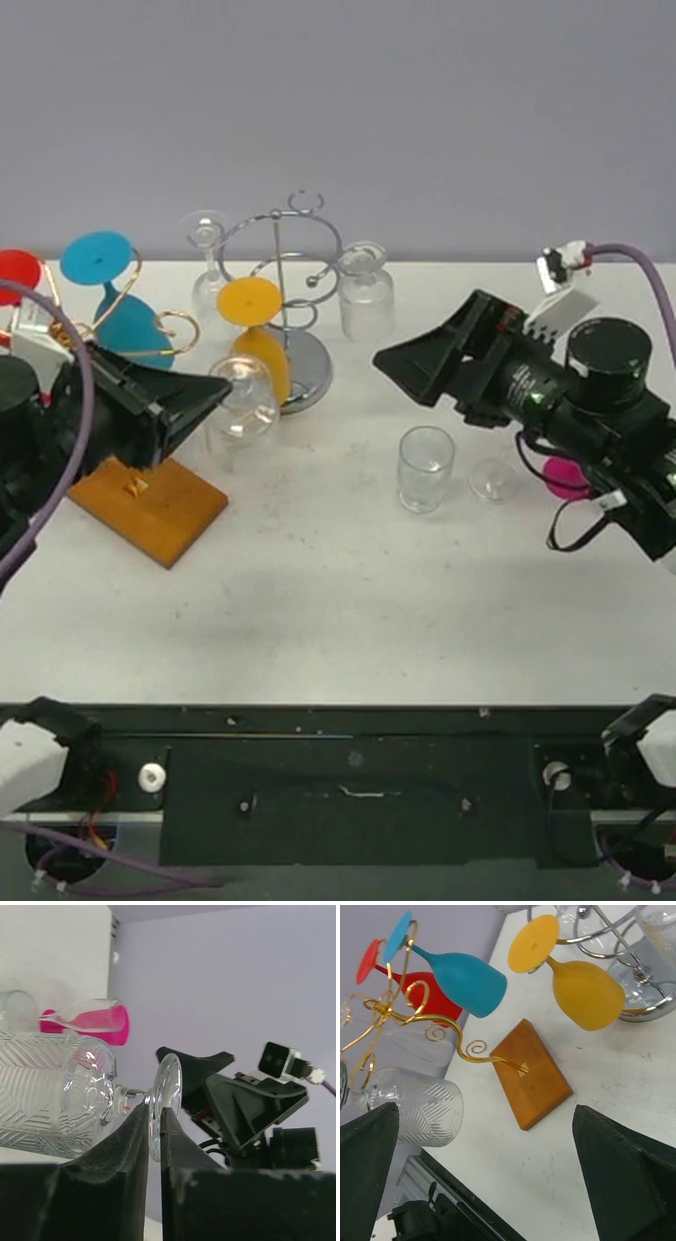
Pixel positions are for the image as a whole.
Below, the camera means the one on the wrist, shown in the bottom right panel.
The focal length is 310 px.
The forward distance from the fingertips along the gripper's pointing direction to the gold rack at [385, 1010] is 25.5 centimeters.
Compared with the fingertips, the gold rack at [385, 1010] sits off to the side by 14.2 centimeters left.
